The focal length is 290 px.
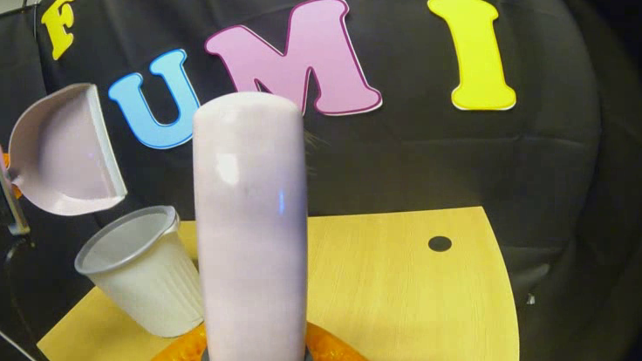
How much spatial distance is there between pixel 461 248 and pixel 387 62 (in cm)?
44.5

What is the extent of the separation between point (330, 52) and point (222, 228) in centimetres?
56.0

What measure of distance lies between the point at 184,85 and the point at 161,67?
0.091 meters

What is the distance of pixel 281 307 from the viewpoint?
0.271 ft

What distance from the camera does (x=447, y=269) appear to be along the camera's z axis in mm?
464

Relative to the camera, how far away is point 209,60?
57.8 cm

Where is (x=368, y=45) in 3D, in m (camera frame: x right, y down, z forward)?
(0.116, -0.314, 0.517)

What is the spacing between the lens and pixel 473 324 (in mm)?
330

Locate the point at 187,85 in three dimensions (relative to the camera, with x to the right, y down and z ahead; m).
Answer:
(-0.321, -0.287, 0.617)

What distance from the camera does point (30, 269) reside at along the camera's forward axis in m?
0.565

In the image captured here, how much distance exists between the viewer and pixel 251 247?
81 millimetres

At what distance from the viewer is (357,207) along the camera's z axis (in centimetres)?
71.9

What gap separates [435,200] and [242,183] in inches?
26.08

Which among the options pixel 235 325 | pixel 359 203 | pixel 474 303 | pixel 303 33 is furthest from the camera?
pixel 359 203

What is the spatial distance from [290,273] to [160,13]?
2.517ft

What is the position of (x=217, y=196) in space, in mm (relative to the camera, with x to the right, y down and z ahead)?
(-32, 5, 82)

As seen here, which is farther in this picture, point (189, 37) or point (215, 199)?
point (189, 37)

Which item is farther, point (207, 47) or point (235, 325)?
point (207, 47)

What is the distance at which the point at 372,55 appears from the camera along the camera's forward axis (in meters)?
0.527

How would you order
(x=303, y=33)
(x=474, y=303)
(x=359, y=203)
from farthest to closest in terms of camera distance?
(x=359, y=203) → (x=303, y=33) → (x=474, y=303)

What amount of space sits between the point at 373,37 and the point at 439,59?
0.467 feet

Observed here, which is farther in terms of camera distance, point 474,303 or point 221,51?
point 221,51

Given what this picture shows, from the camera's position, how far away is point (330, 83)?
0.575 meters
